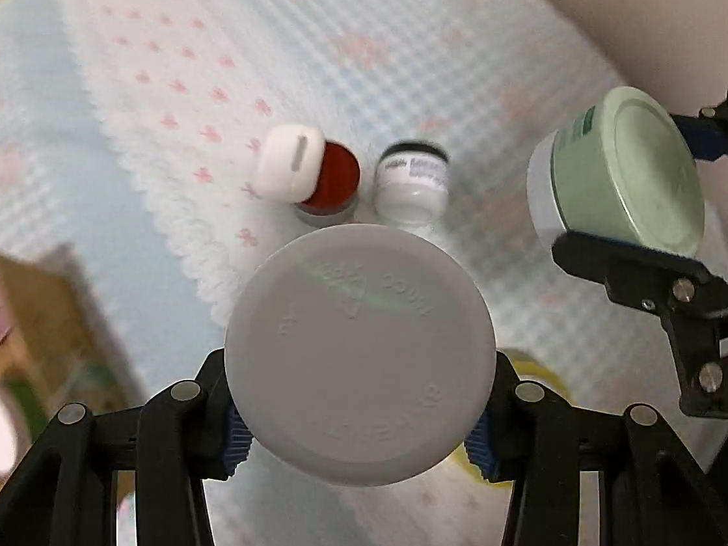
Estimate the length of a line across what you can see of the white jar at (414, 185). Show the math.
Real size ≈ 5.5 cm
Endpoints: (374, 184), (448, 187)
Size in the image = √((448 - 374)² + (187 - 184)²) = 74 px
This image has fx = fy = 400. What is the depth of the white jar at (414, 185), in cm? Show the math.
Distance = focal length · real size / size in the image = 400 · 5.5 / 74 = 29.7 cm
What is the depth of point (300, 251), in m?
0.085
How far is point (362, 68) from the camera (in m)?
0.364
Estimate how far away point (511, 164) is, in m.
0.351
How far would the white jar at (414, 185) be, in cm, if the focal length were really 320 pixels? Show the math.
Distance = focal length · real size / size in the image = 320 · 5.5 / 74 = 23.8 cm
